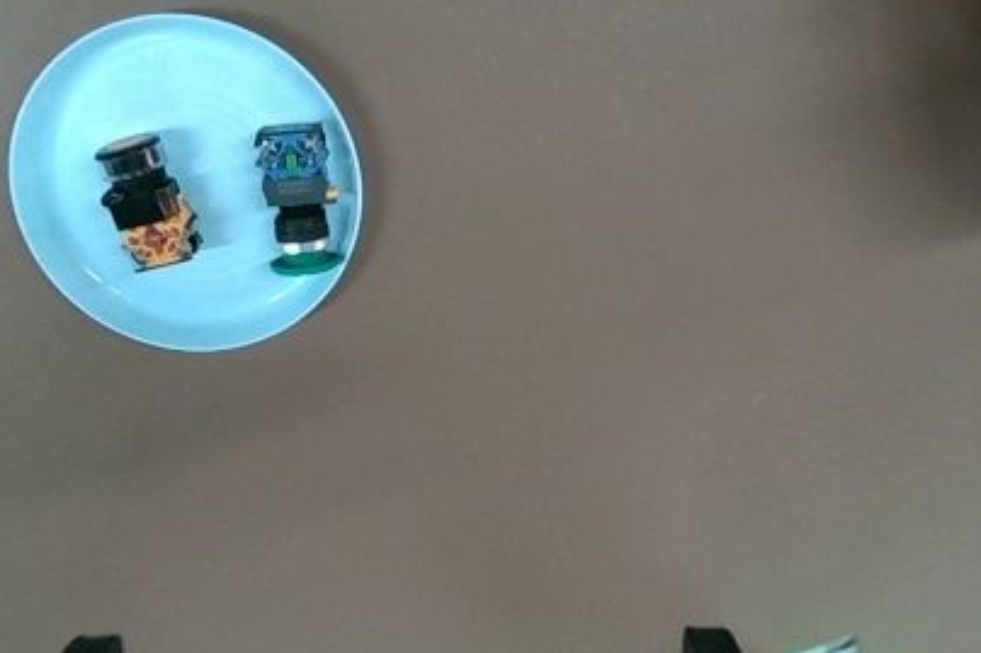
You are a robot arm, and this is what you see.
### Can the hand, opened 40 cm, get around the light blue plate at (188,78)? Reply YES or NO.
YES

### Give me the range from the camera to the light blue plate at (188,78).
497 mm

